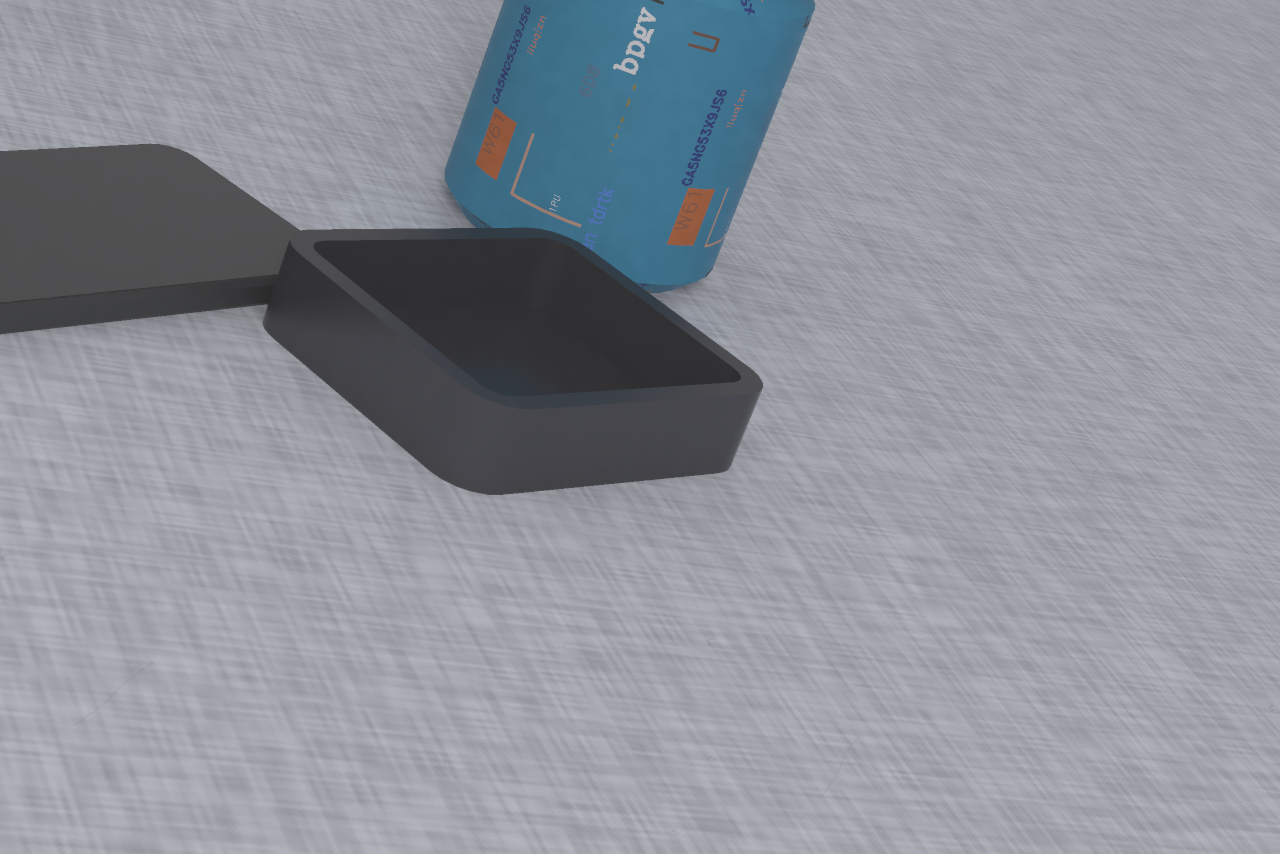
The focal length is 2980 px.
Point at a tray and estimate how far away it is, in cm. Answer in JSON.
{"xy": [511, 344], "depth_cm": 76.7}
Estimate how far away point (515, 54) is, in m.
0.82
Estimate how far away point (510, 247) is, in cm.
77.8
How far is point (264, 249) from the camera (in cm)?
75.1
